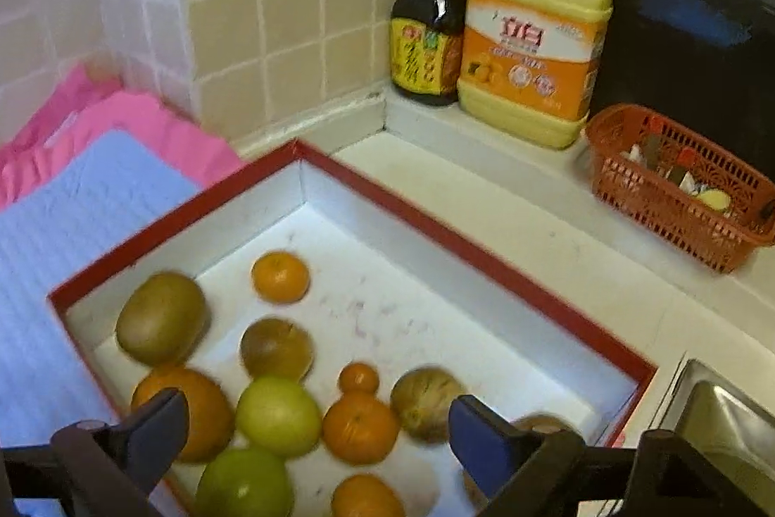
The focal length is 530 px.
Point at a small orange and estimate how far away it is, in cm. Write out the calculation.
Position in the image: (359, 425)
Edge pixels: (328, 409), (391, 449)
Size in pixels = √((391 − 328)² + (449 − 409)²) = 75 px
Physical size ≈ 4.2 cm
Distance = focal length × physical size ÷ size in pixels = 530 × 4.2 ÷ 75 = 29.7 cm
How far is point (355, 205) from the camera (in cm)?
38.7
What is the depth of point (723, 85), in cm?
37.4
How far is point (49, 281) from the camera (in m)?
0.41
